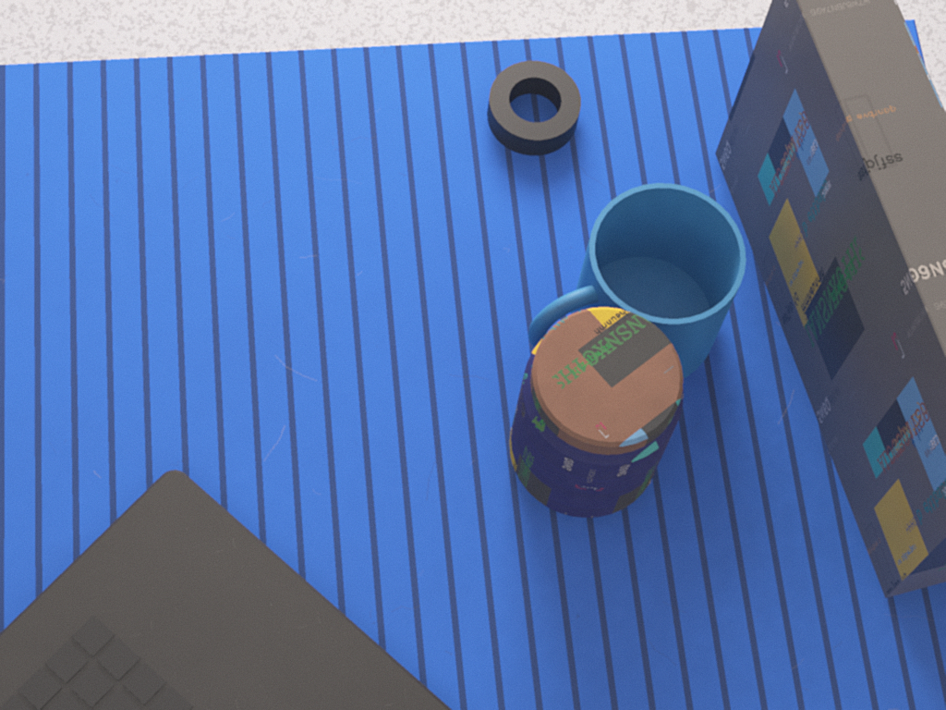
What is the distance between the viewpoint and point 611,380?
0.913m

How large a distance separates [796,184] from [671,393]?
15.0cm

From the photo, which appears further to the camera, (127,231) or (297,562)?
(127,231)

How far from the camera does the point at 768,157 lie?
3.313ft

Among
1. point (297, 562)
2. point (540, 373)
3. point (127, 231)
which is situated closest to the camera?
point (540, 373)

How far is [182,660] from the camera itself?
940 mm

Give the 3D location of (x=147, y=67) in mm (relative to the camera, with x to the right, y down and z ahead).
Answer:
(-200, -176, 1097)

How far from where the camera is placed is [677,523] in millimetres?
1001

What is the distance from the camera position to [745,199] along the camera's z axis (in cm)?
106.3

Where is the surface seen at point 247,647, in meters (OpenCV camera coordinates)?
(-0.119, 0.154, 0.945)

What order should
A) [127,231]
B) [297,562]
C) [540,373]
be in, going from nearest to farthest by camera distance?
1. [540,373]
2. [297,562]
3. [127,231]

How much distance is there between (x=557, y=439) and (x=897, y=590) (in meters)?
0.217

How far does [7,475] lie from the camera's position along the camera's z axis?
98.7cm

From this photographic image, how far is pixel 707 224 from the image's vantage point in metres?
1.002

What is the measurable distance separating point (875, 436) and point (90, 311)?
0.446 meters

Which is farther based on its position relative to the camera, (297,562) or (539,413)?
(297,562)

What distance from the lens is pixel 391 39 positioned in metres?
1.893

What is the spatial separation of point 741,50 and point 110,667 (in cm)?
54.1

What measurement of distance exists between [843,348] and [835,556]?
12.1 cm

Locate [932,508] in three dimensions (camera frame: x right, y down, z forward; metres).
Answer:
(0.230, 0.077, 0.897)

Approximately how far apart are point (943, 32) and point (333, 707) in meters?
1.280

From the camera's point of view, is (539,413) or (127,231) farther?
(127,231)

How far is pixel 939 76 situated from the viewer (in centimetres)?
191.9
